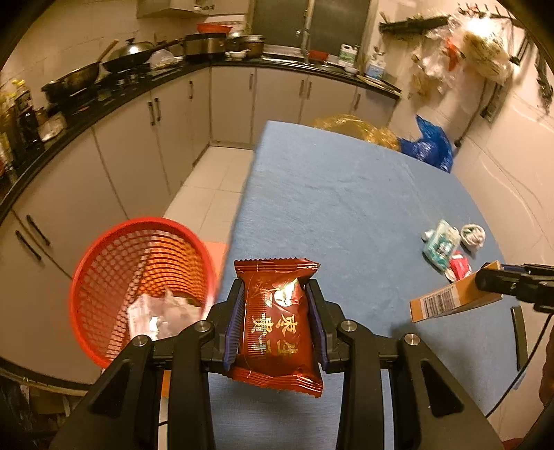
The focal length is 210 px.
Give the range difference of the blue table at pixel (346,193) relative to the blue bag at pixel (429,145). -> About -34.5 cm.
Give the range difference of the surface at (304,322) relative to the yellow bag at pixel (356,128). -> About -86.0 cm.
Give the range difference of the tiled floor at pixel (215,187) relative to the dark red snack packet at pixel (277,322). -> About 129.9 cm.
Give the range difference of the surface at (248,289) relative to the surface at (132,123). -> About -54.8 cm.
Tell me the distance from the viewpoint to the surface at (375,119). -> Maybe 134.9 cm.
